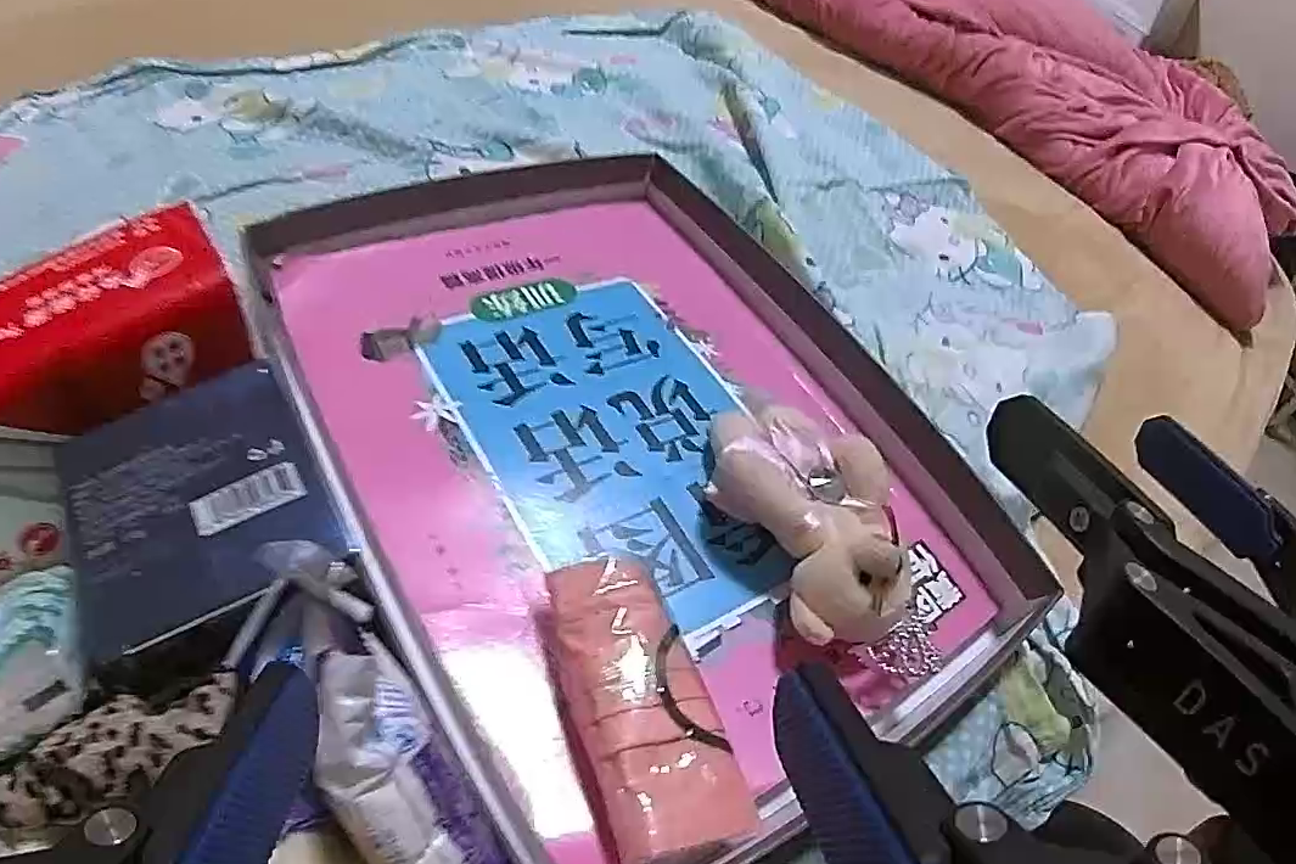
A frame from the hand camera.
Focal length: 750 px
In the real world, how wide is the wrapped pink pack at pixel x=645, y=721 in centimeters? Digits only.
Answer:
4.3
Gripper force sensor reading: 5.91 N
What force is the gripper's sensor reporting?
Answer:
The gripper's force sensor reports 5.91 N.
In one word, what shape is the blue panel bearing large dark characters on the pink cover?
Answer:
Rectangular
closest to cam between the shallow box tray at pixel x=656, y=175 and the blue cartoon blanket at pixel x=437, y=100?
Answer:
shallow box tray
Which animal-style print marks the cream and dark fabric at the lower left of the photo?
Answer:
Leopard print
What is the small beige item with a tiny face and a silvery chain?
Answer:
A plush toy keychain
